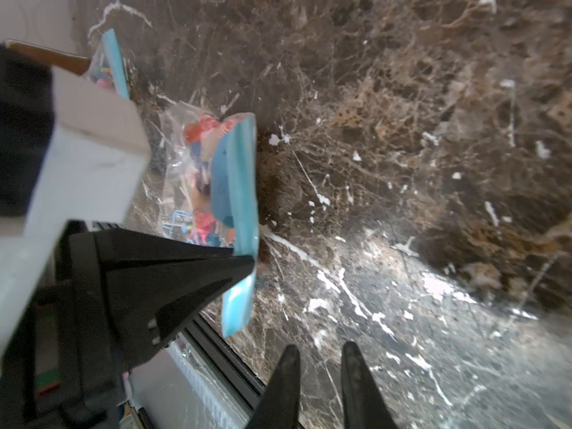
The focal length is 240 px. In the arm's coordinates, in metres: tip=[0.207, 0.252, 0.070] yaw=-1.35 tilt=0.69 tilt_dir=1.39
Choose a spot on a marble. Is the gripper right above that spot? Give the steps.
Marble: pixel (463, 179)
Where the gripper would land: (385, 291)
Error right in the picture ≈ 0.033 m
Error up in the picture ≈ 0.061 m
Picture right, in the arm's axes = (cos(yaw), sin(yaw)) = (cos(-1.35), sin(-1.35)) = (0.219, -0.976)
Picture up, in the arm's axes = (-sin(yaw), cos(yaw)) = (0.976, 0.219)
Move = error right × picture right + error up × picture up = 0.033 × (0.219, -0.976) + 0.061 × (0.976, 0.219) = (0.067, -0.019) m
Target = tip + move = (0.207, 0.252) + (0.067, -0.019) = (0.274, 0.233) m
Distance to move = √(0.067² + (-0.019)²) = 0.070 m
Lined up (within 0.02 m)? 0.070 ≥ 0.02, so no
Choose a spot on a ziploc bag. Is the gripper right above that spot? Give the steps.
Ziploc bag: pixel (208, 208)
Where the gripper would land: (385, 291)
Error right in the picture ≈ -0.127 m
Error up in the picture ≈ 0.036 m
Picture right, in the arm's axes = (cos(yaw), sin(yaw)) = (cos(-1.35), sin(-1.35)) = (0.219, -0.976)
Picture up, in the arm's axes = (-sin(yaw), cos(yaw)) = (0.976, 0.219)
Move = error right × picture right + error up × picture up = -0.127 × (0.219, -0.976) + 0.036 × (0.976, 0.219) = (0.007, 0.132) m
Target = tip + move = (0.207, 0.252) + (0.007, 0.132) = (0.214, 0.384) m
Distance to move = √(0.007² + 0.132²) = 0.132 m
Lined up (within 0.02 m)? 0.132 ≥ 0.02, so no
